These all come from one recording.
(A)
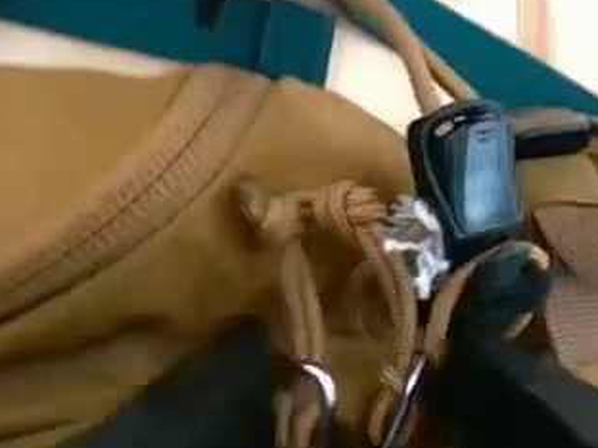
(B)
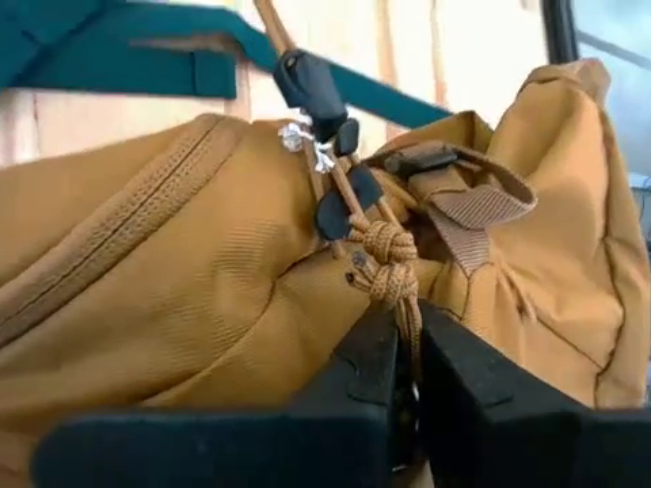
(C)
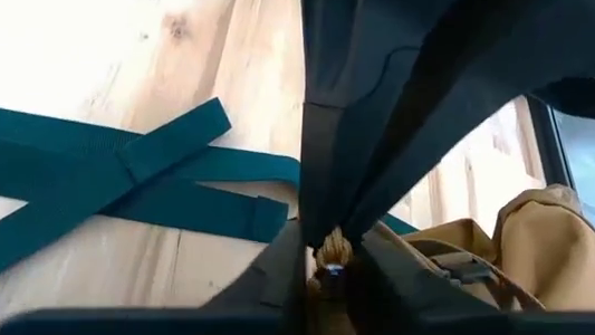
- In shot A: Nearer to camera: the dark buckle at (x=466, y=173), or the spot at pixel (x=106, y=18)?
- the dark buckle at (x=466, y=173)
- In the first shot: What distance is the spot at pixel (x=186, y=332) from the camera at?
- about 113mm
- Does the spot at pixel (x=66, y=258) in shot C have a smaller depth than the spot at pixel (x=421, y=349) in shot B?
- nope
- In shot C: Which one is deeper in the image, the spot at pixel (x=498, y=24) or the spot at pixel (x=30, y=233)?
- the spot at pixel (x=30, y=233)
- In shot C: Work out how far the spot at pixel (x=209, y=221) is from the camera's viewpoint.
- about 198mm
